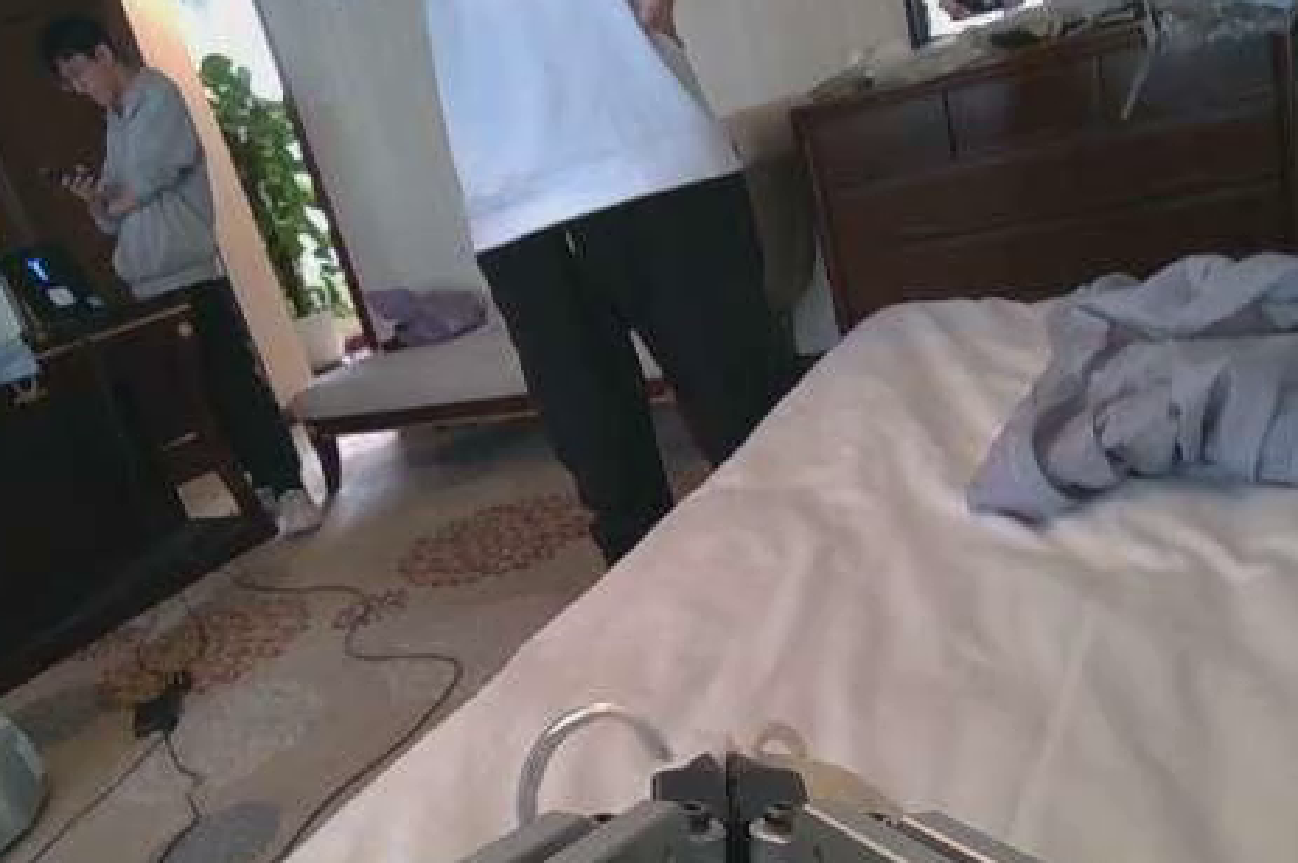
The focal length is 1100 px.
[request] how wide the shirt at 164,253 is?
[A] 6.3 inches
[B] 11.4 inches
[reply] B
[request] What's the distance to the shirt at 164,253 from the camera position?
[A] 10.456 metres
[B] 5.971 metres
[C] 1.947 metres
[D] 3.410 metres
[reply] D
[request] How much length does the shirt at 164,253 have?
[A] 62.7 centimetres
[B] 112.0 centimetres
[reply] A
